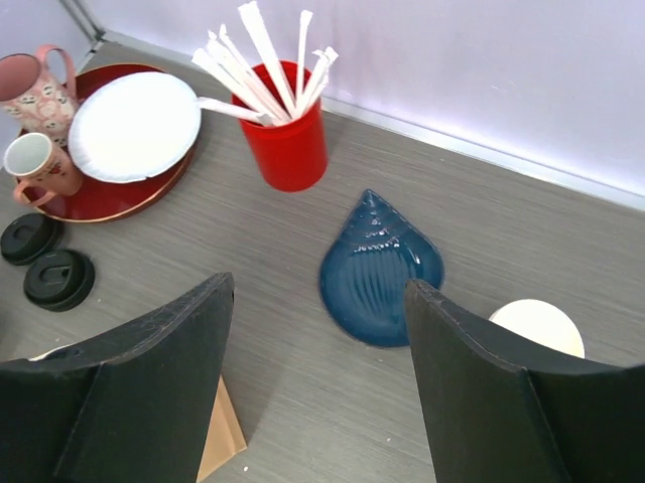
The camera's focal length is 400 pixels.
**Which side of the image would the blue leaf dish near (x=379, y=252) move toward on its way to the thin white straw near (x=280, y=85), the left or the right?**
left

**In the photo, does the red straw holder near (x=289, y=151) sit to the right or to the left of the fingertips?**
left

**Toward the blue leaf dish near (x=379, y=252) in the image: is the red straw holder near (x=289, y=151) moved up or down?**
down

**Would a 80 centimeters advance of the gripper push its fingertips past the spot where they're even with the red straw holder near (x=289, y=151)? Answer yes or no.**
Yes

